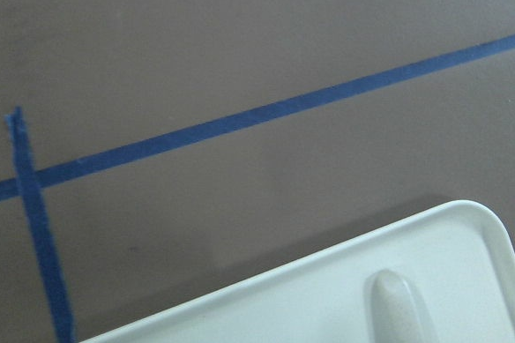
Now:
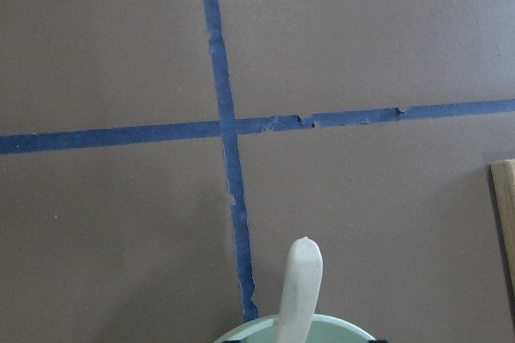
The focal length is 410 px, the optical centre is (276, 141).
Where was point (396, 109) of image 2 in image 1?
out of view
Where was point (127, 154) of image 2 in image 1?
out of view
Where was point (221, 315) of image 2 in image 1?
out of view
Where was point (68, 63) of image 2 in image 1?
out of view
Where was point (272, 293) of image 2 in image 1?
out of view
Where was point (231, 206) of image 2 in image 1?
out of view
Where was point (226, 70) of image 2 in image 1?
out of view
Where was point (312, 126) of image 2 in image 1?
out of view
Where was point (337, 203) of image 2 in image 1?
out of view
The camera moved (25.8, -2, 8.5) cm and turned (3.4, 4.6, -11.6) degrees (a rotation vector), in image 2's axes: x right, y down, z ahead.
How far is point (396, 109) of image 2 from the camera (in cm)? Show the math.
Match in image 1: out of view, so can't triangulate
Depth by eye ≈ 30.1 cm
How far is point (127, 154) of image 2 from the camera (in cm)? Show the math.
Match in image 1: out of view, so can't triangulate
Depth by eye ≈ 23.6 cm
